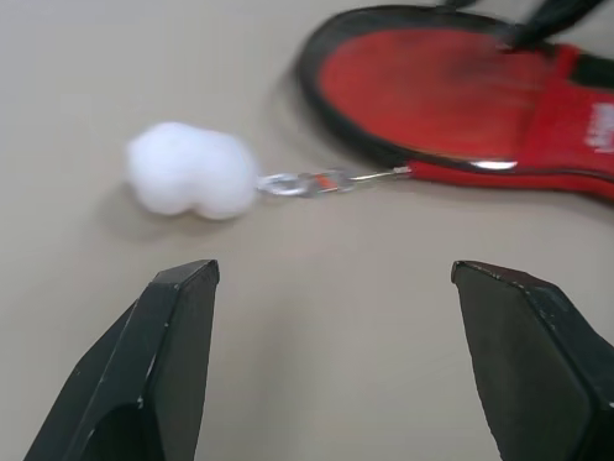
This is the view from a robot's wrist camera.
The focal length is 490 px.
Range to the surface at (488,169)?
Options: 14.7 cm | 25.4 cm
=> 25.4 cm
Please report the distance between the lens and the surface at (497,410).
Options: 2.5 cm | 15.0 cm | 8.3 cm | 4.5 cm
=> 8.3 cm
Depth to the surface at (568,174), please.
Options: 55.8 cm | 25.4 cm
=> 25.4 cm
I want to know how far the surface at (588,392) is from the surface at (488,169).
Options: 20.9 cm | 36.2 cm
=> 20.9 cm
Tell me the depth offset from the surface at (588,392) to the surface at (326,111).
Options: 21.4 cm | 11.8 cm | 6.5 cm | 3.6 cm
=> 21.4 cm
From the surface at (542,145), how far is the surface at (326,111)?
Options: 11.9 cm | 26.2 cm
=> 11.9 cm
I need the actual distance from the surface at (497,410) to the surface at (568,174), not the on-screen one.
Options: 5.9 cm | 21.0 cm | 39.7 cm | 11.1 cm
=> 21.0 cm
